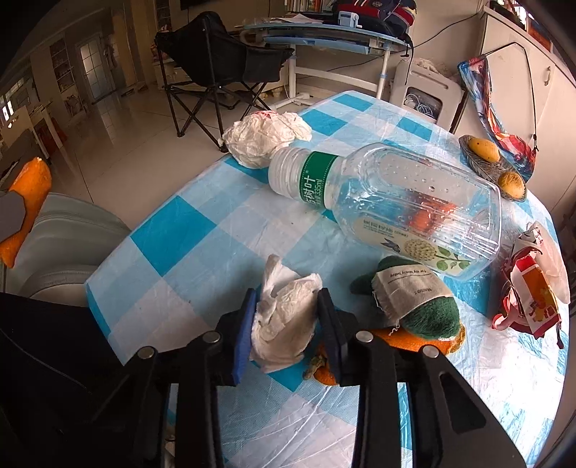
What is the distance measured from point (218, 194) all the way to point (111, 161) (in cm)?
149.5

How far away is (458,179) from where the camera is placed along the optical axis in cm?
9.6

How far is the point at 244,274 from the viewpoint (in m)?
0.138

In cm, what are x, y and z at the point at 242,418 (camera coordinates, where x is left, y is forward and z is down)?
(2.4, 8.7, 9.3)

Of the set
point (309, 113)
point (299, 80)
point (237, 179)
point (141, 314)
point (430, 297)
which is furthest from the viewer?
point (299, 80)

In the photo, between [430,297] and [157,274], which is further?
[157,274]

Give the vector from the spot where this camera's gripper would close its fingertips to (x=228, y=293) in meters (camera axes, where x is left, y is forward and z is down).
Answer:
(0.038, 0.001, -0.004)

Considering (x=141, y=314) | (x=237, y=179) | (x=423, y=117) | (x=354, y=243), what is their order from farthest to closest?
1. (x=423, y=117)
2. (x=237, y=179)
3. (x=354, y=243)
4. (x=141, y=314)

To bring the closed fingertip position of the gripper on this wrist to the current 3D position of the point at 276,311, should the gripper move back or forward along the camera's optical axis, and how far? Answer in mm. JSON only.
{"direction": "back", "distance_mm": 26}

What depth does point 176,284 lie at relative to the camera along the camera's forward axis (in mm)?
130

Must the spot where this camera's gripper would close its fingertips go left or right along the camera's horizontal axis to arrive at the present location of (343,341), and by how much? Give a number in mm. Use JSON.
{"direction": "right", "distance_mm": 19}

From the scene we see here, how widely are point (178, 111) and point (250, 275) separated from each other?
1734 mm

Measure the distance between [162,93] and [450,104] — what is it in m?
2.693

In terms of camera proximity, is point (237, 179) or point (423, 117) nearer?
point (237, 179)

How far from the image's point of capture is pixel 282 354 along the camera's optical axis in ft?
0.324

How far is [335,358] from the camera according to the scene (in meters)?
0.070

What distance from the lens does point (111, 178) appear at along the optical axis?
3.061ft

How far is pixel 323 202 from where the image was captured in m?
0.145

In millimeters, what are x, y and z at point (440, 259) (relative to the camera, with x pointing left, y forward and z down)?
(-88, 106, 10)

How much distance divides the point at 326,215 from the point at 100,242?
1.580ft

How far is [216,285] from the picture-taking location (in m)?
0.132

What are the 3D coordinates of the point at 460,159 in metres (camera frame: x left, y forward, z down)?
(-0.252, 0.233, -0.120)

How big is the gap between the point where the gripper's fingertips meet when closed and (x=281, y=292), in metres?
0.024

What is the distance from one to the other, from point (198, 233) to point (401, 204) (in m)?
0.136

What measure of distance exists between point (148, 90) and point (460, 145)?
11.130ft

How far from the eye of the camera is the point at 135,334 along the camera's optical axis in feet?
0.353

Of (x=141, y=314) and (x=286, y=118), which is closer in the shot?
(x=141, y=314)
